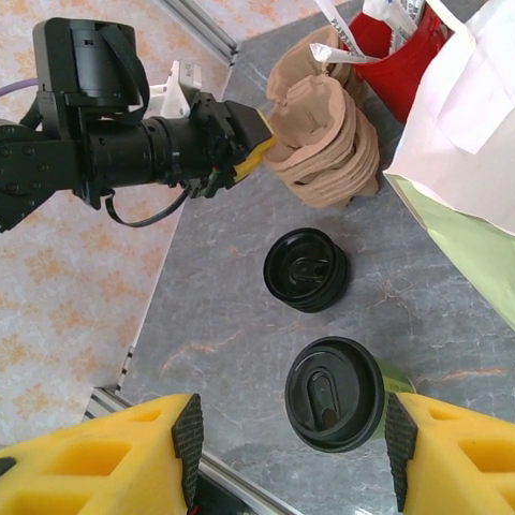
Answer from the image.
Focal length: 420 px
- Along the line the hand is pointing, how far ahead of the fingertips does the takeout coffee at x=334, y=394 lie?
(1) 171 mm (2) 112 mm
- 1
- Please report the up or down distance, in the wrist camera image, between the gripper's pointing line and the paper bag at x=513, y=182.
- 7 mm up
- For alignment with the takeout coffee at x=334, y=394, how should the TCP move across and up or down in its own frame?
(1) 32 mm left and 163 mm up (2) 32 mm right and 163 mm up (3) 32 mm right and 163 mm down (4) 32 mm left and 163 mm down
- 3
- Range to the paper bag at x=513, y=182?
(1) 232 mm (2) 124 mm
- 1
